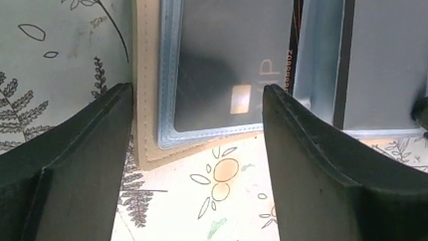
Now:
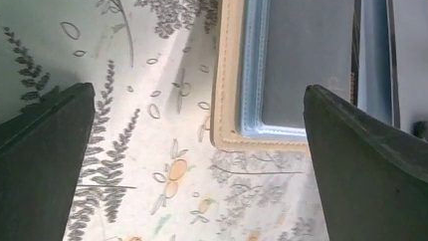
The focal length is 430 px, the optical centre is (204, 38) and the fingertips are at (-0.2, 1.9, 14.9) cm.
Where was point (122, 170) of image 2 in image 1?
[142, 173]
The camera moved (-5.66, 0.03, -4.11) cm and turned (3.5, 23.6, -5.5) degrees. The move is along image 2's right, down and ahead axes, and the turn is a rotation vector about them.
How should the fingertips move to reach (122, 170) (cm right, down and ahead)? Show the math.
In image 1: (142, 173)
Lens distortion: small
With the camera's turn undone = (142, 173) rotated by (-3.5, -23.6, 5.5) degrees = (-85, 212)
Parallax in x = -85 − 122 = -207 px
Pixels from centre = -85 − 204 = -289 px
Depth = (focal length × move right − pixels from centre × move ahead) ÷ parallax = (430 × (-5.66) − (-289) × (-4.11)) ÷ (-207) = (-2433.8 − 1187.79) ÷ (-207) = -3621.59 ÷ (-207) = 17.5 cm
Right of the camera = (x − centre x) × depth ÷ focal length = (122 − 204) × 17.5 ÷ 430 = -3.3 cm
Down from the camera = (y − centre y) × depth ÷ focal length = (170 − 38) × 17.5 ÷ 430 = 5.4 cm
Offset = (right, down, depth) − fingertips = (-3.3, 5.4, 17.5) − (-0.2, 1.9, 14.9) = (-3.1, 3.5, 2.6) cm
Would closing now pinch that exact spot? no
